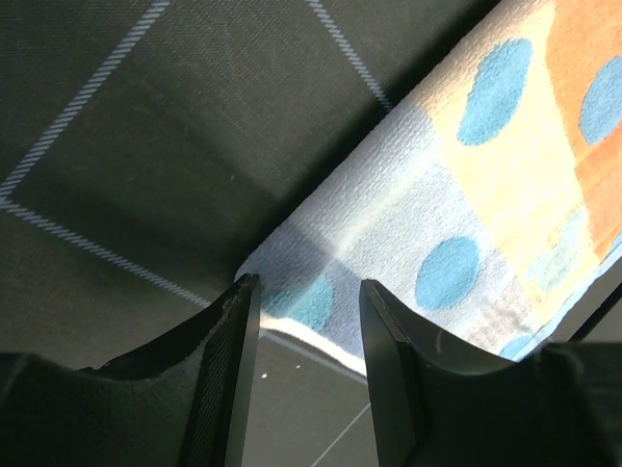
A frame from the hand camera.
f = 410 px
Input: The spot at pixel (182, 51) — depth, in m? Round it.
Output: Roughly 0.12 metres.
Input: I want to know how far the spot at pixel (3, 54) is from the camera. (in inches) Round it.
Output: Roughly 4 inches.
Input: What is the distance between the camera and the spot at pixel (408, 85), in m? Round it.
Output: Roughly 0.16 metres.
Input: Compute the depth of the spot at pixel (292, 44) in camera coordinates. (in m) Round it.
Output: Roughly 0.13 metres.
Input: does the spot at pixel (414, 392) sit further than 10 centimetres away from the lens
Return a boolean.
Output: False
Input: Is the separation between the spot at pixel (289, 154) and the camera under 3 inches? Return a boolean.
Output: False
